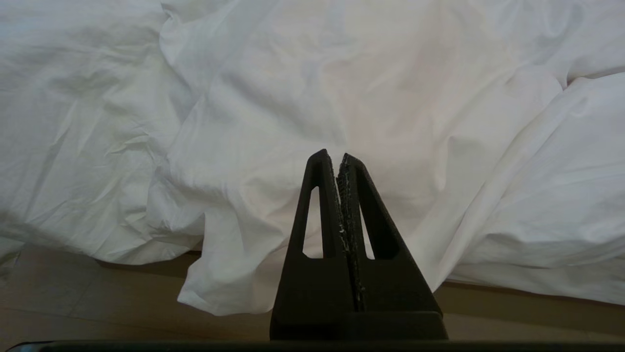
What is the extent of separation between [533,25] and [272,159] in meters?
0.324

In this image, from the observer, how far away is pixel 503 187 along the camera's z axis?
273 mm

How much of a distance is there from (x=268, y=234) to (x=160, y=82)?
0.264 meters

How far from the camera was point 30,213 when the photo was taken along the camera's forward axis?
33.0 centimetres

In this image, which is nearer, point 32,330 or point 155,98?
point 155,98

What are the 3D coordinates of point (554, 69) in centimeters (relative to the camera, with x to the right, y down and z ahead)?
(24.7, -11.0, 32.0)

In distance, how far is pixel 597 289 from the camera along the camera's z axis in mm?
283

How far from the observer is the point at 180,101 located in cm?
34.3

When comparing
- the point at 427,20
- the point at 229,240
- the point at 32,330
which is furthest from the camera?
the point at 32,330

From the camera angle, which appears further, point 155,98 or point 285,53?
point 155,98

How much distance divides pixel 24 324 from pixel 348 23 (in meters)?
1.081

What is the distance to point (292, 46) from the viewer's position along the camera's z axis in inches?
9.55

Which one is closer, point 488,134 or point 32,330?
point 488,134

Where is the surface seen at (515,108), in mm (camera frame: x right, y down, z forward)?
(190, -64, 296)

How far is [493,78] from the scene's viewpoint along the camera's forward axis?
1.011 ft

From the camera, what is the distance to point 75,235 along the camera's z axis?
34.7 cm

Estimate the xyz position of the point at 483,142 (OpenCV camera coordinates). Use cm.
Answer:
(15.0, -3.1, 27.9)

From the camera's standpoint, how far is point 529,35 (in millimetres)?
328

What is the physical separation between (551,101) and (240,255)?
1.059ft

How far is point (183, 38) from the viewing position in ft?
1.152

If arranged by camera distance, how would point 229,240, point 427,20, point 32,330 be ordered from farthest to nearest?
1. point 32,330
2. point 427,20
3. point 229,240

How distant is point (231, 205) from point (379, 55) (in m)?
0.162

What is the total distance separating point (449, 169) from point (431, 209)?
0.126ft
